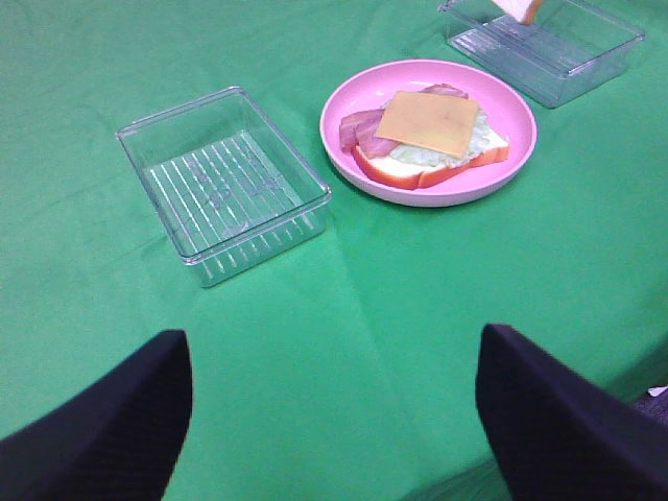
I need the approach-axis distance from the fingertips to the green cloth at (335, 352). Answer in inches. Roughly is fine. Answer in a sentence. Along where the gripper points, the separation between its tips and the green cloth at (335, 352) is 9 in.
